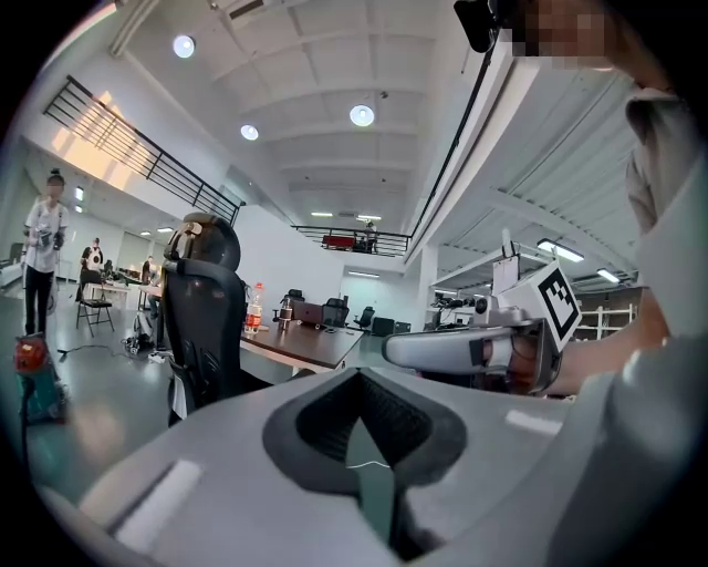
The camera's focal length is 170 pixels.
Q1. Could you check if point [374, 141] is closer to the camera than 10 meters?
A1. yes

Q2. What depth would a depth sensor at the camera report for point [333, 277]? Reply in plain English.
A2. The camera sees point [333, 277] at a depth of 4.12 meters.

Q3. Is point [310, 178] less than 5 meters out from the lens?
A3. no

Q4. Checking: how far is point [310, 178] from point [347, 243]? Reply in plain English.
A4. The 3D distance between point [310, 178] and point [347, 243] comes to 3.51 meters.

Q5. Let me know the depth of point [303, 249]. Reply in plain English.
A5. The range from the camera to point [303, 249] is 4.24 meters.

Q6. Given point [441, 207] and point [347, 243], return the one farther from the camera. Reply in plain English.
A6. Out of point [441, 207] and point [347, 243], the one further from the camera is point [347, 243].

